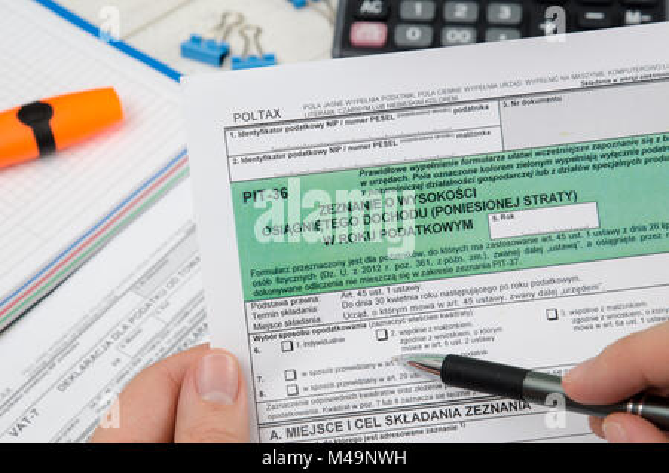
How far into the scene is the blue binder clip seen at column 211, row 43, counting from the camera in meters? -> ~0.433 m
